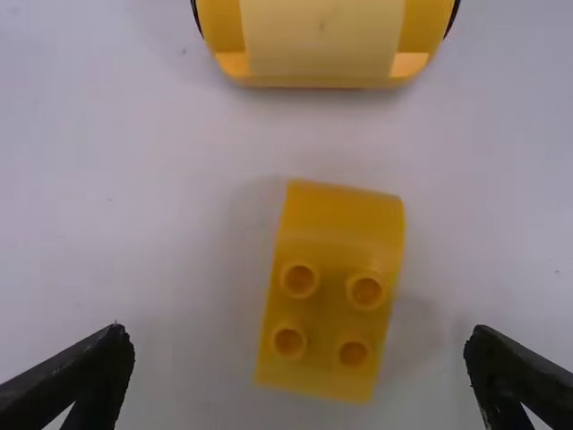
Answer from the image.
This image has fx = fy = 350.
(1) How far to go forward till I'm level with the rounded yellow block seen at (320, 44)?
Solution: 1.1 centimetres
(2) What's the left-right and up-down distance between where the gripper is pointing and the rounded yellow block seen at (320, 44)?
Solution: Right by 0.5 centimetres; up by 7.3 centimetres
